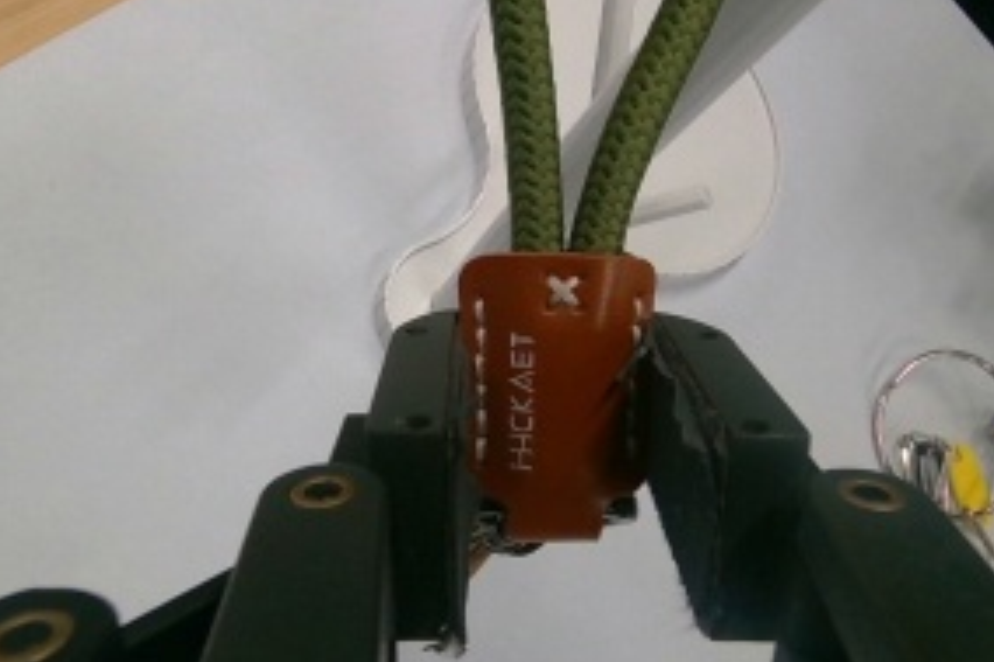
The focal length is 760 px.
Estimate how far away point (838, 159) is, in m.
0.418
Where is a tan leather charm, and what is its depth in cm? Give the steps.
Location: (554, 309)
Edges: (556, 253), (556, 537)
Size in the image = 537 - 253 = 284 px
Real size ≈ 3.9 cm
Distance from the camera = focal length · real size / size in the image = 760 · 3.9 / 284 = 10.4 cm
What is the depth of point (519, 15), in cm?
10.1
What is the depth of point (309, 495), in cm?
7.6
